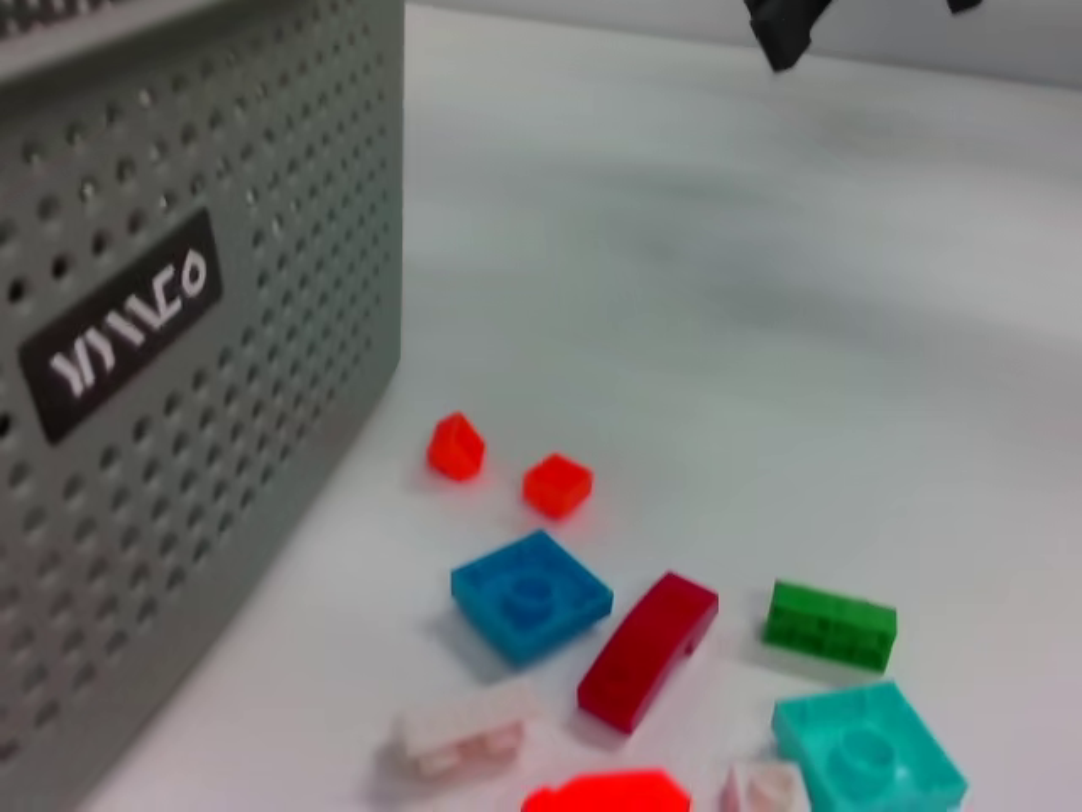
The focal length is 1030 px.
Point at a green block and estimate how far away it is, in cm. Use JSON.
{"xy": [808, 621], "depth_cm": 26.9}
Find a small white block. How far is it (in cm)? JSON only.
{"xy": [756, 785], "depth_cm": 22.6}
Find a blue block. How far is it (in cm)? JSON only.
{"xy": [528, 596], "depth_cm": 27.9}
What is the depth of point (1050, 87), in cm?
73.7
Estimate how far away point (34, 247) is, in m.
0.169
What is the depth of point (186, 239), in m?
0.208
